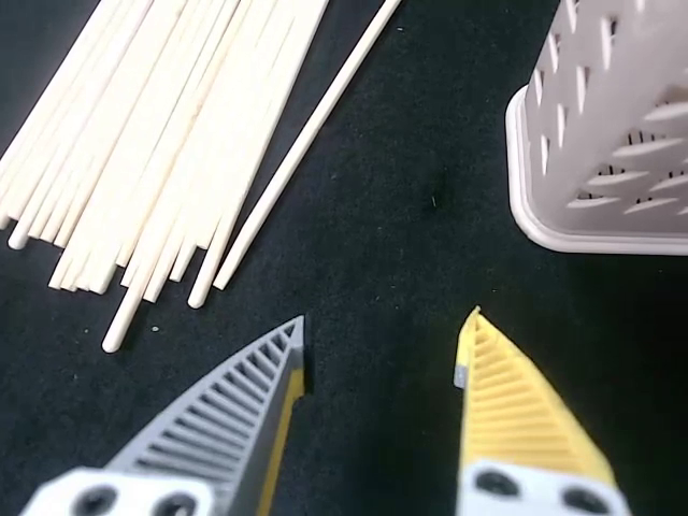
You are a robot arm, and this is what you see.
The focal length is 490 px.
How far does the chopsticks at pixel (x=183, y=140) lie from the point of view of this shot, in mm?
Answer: 203 mm
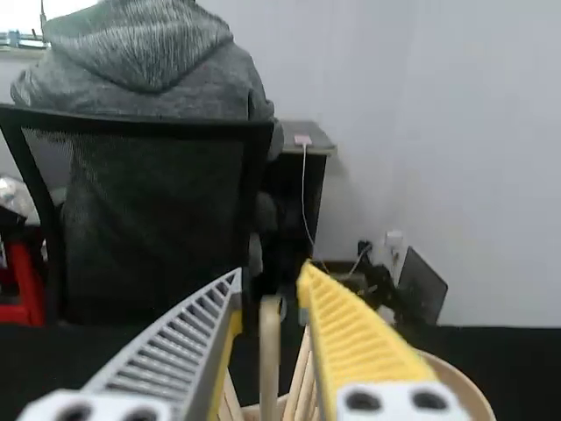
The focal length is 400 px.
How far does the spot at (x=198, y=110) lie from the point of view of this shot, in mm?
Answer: 688 mm
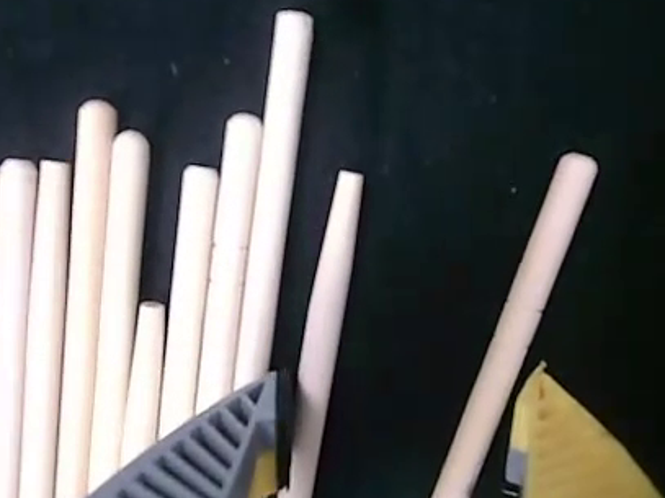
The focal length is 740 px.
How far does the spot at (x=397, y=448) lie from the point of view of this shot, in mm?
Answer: 128 mm
